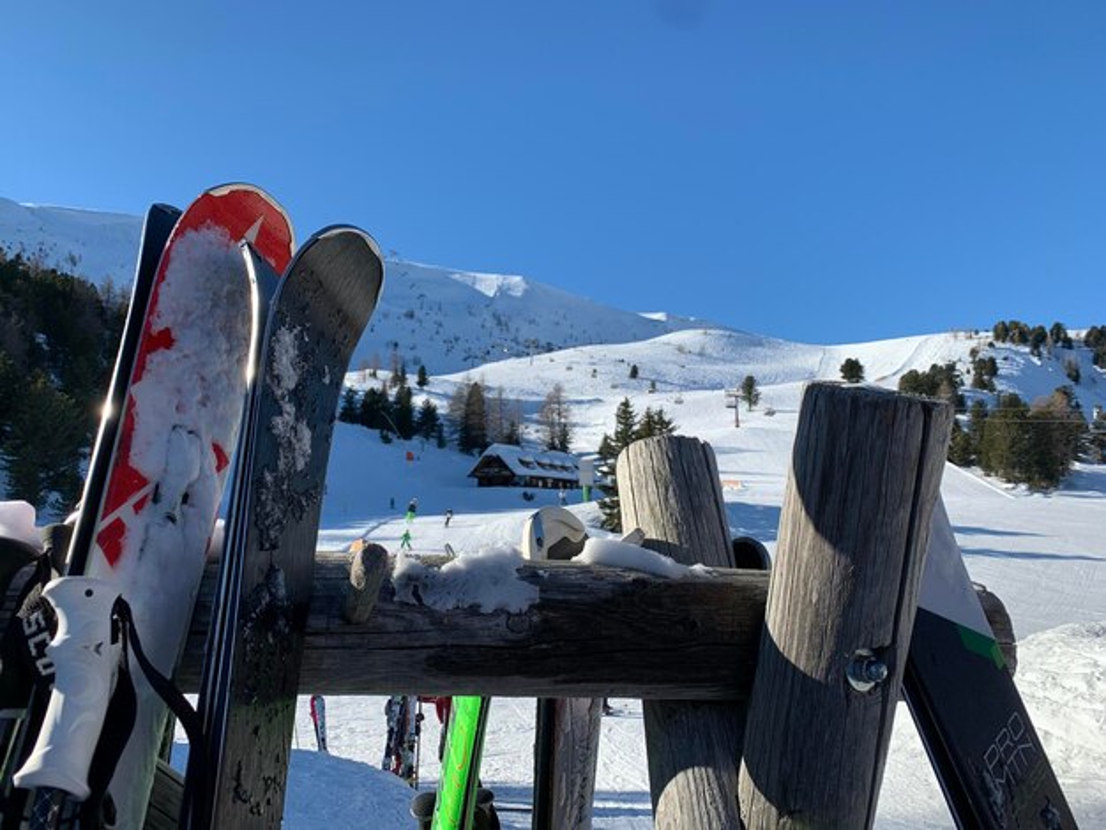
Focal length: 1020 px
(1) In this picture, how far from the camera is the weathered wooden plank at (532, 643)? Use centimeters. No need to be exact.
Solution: 109 cm
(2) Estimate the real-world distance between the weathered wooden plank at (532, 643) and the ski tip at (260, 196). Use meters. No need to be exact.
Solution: 0.57 m
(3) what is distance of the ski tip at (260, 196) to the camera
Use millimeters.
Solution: 1134 mm
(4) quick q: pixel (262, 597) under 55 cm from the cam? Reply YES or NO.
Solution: NO
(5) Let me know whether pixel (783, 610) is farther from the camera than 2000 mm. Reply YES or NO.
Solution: NO
